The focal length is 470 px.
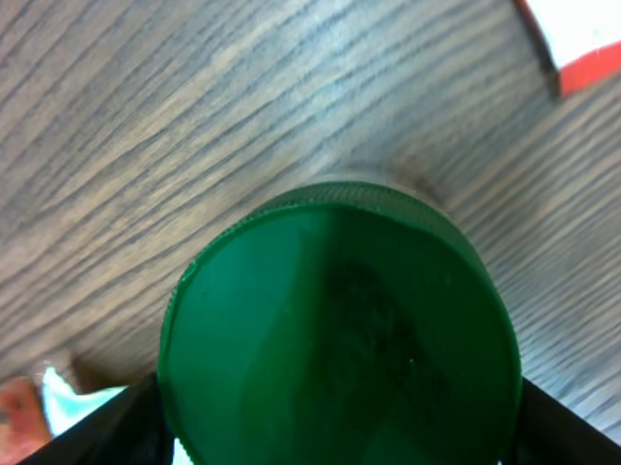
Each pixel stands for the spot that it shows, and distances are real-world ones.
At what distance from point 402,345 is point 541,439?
0.03 metres

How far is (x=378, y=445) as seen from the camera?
84 mm

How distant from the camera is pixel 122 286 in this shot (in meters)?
0.18

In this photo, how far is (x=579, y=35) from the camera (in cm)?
12.9

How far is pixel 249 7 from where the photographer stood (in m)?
0.15

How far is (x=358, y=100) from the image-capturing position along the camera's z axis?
6.11 inches

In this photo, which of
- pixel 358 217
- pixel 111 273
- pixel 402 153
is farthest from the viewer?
pixel 111 273

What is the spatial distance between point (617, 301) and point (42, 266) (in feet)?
0.68

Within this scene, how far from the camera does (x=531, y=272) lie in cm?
15.7

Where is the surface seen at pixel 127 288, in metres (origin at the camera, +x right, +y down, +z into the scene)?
(-0.068, 0.021, 0.181)

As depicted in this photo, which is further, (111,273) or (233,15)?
(111,273)

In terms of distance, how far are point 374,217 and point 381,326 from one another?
0.75 inches

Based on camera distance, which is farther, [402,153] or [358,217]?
[402,153]

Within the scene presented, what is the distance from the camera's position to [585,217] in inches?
5.93

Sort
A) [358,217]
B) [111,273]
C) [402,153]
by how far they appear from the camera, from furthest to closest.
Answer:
[111,273]
[402,153]
[358,217]

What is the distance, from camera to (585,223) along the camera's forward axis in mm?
151

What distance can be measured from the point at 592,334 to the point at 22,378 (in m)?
0.22

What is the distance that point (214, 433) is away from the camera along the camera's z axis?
3.44 inches

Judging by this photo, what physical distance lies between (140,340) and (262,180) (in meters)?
0.08

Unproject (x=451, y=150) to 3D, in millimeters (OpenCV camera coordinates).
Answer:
(47, -27, 154)

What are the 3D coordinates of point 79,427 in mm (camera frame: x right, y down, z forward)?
(-34, 29, 71)

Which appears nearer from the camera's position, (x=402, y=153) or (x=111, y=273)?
(x=402, y=153)

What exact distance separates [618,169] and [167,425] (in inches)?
5.91
